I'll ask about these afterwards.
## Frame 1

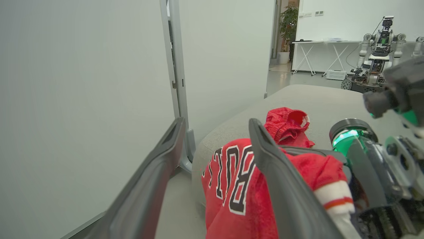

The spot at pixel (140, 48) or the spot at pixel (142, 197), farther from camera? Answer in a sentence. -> Of the spot at pixel (140, 48) and the spot at pixel (142, 197), the more remote from the camera is the spot at pixel (140, 48).
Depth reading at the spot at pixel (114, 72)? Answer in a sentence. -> Looking through the camera, the spot at pixel (114, 72) is about 52.4 cm away.
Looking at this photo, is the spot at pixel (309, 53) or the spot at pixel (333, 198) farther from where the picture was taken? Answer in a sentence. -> In this photo, of the spot at pixel (309, 53) and the spot at pixel (333, 198), the more distant one is the spot at pixel (309, 53).
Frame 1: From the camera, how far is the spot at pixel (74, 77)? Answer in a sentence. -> The distance between the camera and the spot at pixel (74, 77) comes out to 44.5 cm.
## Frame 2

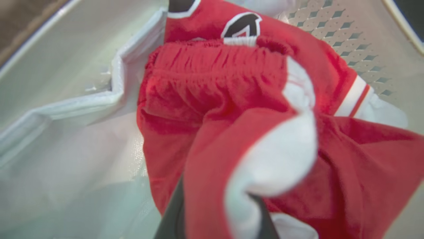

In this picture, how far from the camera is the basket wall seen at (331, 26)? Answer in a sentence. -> In this image, the depth of the basket wall seen at (331, 26) is roughly 14.8 cm.
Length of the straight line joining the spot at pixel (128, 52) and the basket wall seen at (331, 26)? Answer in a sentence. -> From the spot at pixel (128, 52) to the basket wall seen at (331, 26) it is 17.7 cm.
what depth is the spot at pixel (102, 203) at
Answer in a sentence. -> The camera is separated from the spot at pixel (102, 203) by 11.2 cm.
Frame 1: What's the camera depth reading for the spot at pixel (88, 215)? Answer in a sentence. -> The spot at pixel (88, 215) sits 55.4 cm from the camera.
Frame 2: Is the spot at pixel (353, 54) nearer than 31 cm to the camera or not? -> yes
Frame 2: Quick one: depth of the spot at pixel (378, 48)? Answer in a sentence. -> The distance between the camera and the spot at pixel (378, 48) comes out to 13.5 cm.
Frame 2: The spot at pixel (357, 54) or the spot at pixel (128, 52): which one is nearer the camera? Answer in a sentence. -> In the comparison between the spot at pixel (357, 54) and the spot at pixel (128, 52), the closer to the camera is the spot at pixel (128, 52).
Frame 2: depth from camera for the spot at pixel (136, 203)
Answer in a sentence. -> The camera is separated from the spot at pixel (136, 203) by 12.7 cm.
